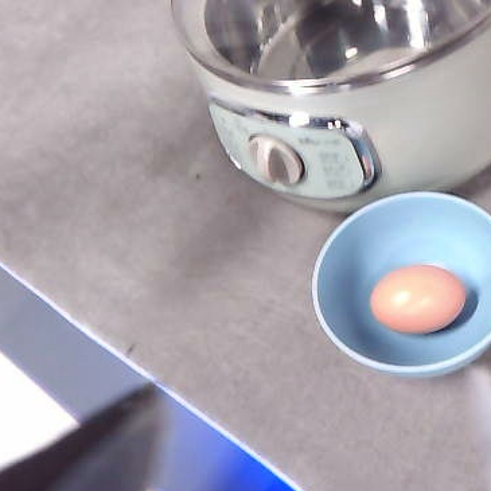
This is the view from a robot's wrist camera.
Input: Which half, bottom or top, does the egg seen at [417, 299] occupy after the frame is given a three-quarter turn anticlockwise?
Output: bottom
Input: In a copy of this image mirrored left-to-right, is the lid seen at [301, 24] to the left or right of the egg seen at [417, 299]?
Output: right
